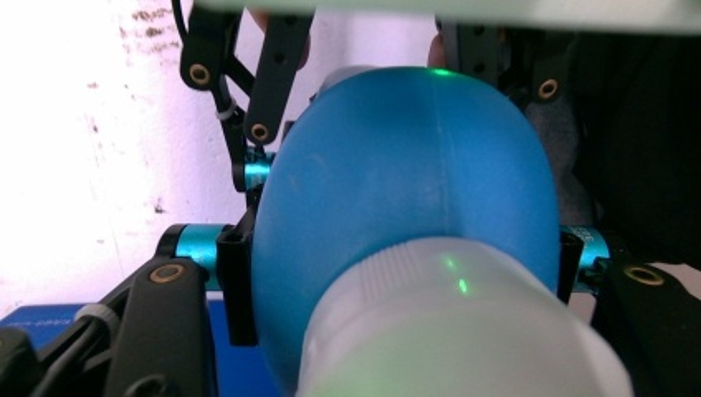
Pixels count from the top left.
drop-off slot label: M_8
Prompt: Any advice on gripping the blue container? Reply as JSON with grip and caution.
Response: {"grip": "hold the body evenly from both sides", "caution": "don't squeeze hard, it may flex or slip"}

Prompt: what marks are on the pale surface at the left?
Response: small dark reddish-brown specks and smudges

Prompt: Given 170mm, is the bottle at x=405, y=191 nearer the camera than that?
Response: Yes.

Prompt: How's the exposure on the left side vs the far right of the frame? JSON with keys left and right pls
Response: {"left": "very bright, washed out", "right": "very dark"}

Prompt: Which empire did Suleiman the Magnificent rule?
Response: He ruled the Ottoman Empire.

Prompt: Looking at this photo, what's the depth of pixel x=237, y=376? Tell me briefly.
Response: 241mm.

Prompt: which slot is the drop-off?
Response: M_8

Prompt: Depth to the white cap at x=450, y=331, please. Tell me briefly.
Response: Roughly 53mm.

Prompt: What distance separates the white cap at x=450, y=331 from the bottle at x=405, y=191? Tell me briefly.
Response: Close to 27mm.

